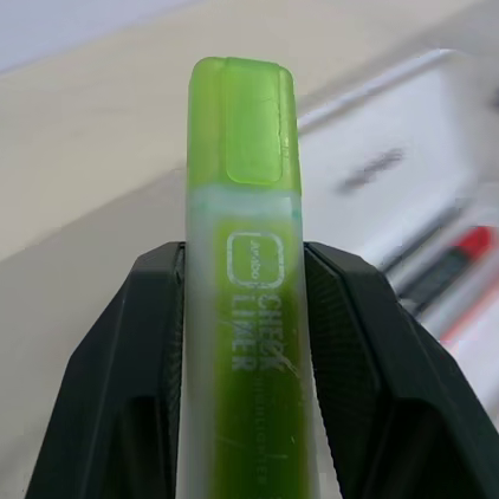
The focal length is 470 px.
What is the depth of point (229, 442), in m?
0.082
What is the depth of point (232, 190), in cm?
10.0
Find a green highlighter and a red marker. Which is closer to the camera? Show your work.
Green highlighter: at (251, 445), depth ~ 8.2 cm
Red marker: at (477, 244), depth ~ 26.7 cm
Depths: 8.2 < 26.7
Closer to the camera: green highlighter
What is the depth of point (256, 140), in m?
0.107
